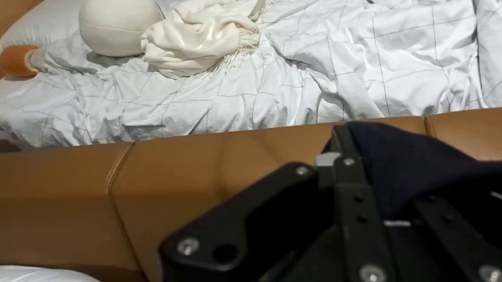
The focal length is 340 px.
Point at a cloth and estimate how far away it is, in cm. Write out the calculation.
Position in the image: (211, 31)
Opposite edges: (145, 52), (260, 14)
Span in the image = sqrt((260 - 145)^2 + (52 - 14)^2) = 121 px
True span ≈ 47.6 cm
Distance from the camera = focal length * true span / span in the image = 340 * 47.6 / 121 = 133.8 cm
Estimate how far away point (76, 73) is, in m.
1.469
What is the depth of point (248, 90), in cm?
110.7
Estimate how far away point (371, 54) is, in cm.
101.3
